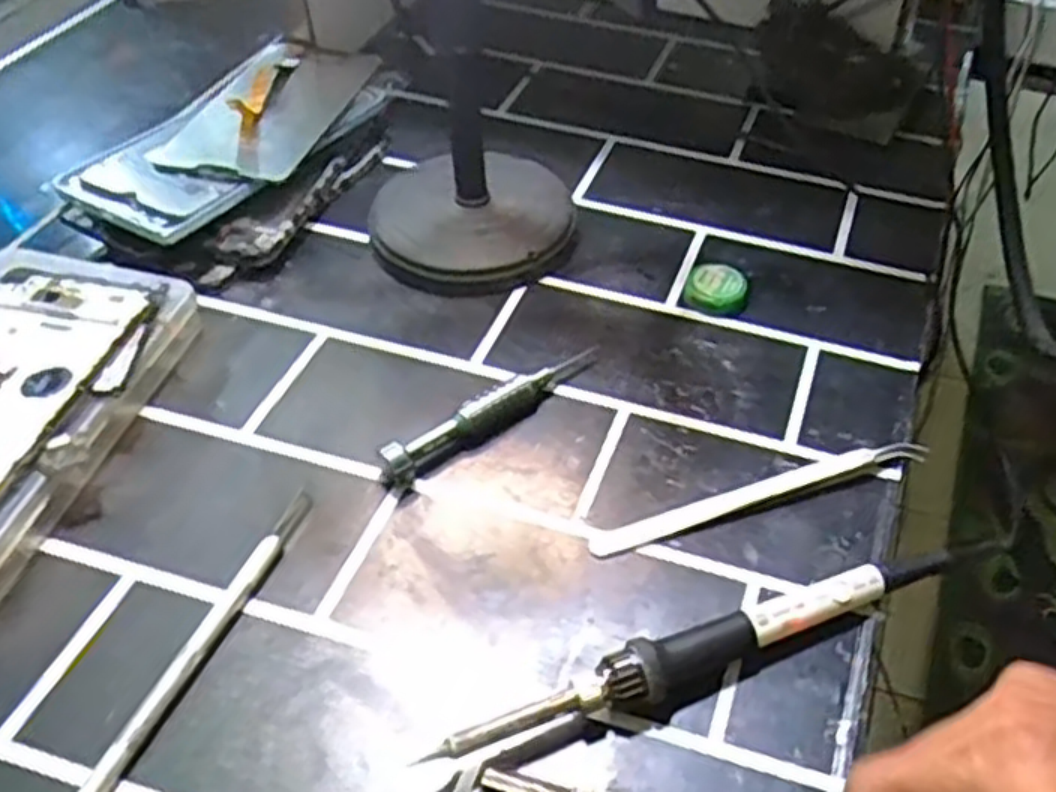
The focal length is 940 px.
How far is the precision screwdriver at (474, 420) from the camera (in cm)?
41.4
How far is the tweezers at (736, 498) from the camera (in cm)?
39.5
